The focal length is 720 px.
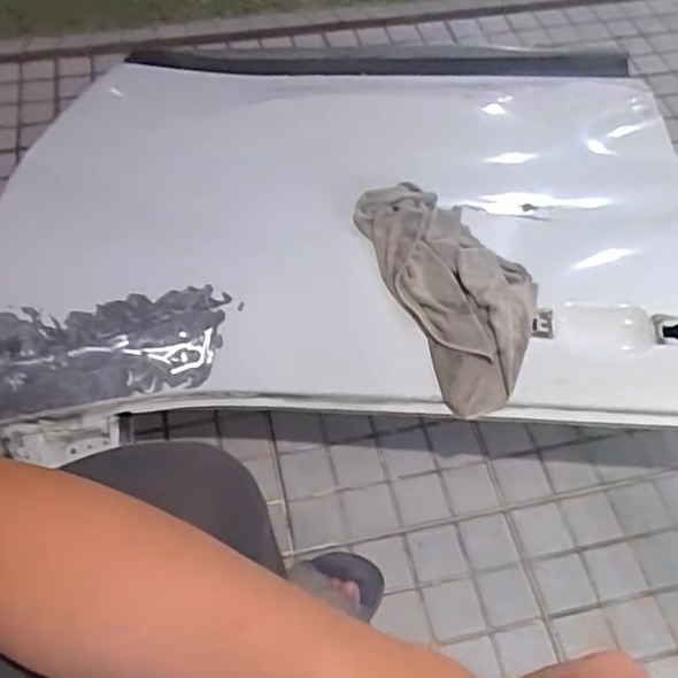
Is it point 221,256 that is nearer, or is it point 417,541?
point 417,541

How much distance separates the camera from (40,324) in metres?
1.02

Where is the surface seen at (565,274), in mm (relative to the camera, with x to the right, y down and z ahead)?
(372, -106, 1186)

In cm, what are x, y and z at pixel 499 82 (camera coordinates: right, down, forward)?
(31.3, -50.1, 141.1)

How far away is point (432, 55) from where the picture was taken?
60.81 inches

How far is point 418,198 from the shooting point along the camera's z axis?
1102 millimetres

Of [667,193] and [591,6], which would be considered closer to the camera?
[667,193]

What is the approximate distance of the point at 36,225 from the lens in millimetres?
1425

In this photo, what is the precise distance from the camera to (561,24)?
1880mm

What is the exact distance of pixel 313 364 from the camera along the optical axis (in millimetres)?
996

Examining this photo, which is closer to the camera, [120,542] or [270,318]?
[120,542]

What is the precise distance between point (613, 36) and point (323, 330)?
1.33 m

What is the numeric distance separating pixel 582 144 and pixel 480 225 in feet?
1.11

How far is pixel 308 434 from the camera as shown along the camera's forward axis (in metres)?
1.11

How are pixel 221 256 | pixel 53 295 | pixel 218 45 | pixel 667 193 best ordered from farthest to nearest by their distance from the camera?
pixel 218 45, pixel 53 295, pixel 221 256, pixel 667 193

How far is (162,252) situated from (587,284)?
2.439 feet

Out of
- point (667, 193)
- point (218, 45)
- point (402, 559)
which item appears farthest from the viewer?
point (218, 45)

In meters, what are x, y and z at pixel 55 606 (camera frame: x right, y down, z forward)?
(-0.131, 0.124, 0.335)

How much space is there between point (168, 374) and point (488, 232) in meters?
0.56

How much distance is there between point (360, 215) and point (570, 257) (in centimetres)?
36.0

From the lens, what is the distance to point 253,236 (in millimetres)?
1237

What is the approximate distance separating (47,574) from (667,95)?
5.822 feet

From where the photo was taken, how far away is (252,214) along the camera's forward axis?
1234 millimetres
